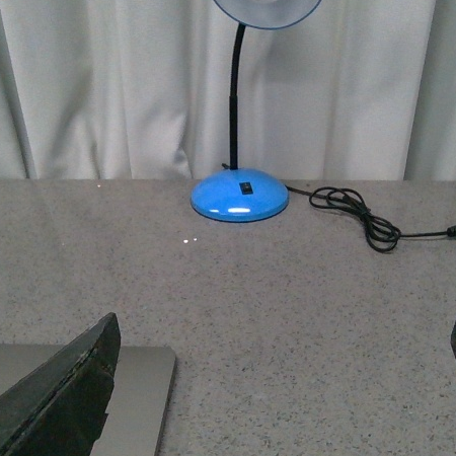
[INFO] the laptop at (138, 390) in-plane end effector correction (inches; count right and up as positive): (-3.5, -7.3)
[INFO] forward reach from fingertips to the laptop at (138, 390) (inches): 5.0
